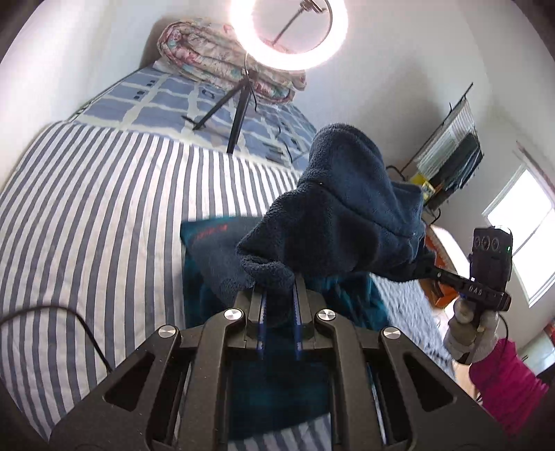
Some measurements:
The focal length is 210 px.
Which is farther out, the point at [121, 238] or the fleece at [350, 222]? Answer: the point at [121, 238]
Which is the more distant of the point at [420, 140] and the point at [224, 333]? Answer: the point at [420, 140]
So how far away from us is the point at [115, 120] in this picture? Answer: approximately 33.6 centimetres
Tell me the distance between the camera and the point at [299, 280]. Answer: approximately 10.4 centimetres
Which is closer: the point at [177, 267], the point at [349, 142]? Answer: the point at [349, 142]
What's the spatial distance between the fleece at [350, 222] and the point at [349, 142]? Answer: approximately 4.8 centimetres
